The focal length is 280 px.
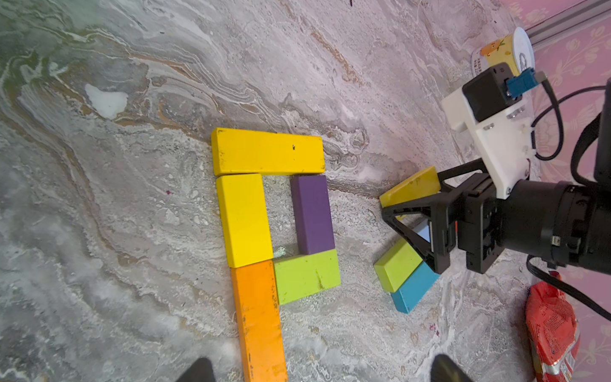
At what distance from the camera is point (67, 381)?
0.508ft

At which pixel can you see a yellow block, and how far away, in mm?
(410, 187), 307 mm

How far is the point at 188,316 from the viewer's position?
0.624 ft

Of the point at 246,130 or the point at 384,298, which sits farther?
the point at 384,298

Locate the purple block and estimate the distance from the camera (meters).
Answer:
(310, 214), 0.235 meters

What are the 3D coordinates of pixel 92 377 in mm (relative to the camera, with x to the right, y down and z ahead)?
(-118, 98, 160)

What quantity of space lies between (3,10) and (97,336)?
0.563 feet

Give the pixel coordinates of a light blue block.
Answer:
(423, 235)

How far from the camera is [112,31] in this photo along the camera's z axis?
19.2 centimetres

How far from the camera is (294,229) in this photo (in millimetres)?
242

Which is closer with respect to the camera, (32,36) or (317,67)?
(32,36)

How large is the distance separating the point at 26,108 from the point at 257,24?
16.4 centimetres

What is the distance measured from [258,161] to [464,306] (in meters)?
0.331

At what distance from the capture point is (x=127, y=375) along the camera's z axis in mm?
168

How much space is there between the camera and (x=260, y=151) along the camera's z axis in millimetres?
218

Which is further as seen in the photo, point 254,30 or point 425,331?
point 425,331

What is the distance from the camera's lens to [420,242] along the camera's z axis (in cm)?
26.3

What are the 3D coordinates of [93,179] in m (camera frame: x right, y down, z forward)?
(-0.123, -0.006, 0.175)

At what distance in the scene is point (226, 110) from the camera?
225 millimetres

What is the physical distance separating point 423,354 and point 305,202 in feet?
0.735
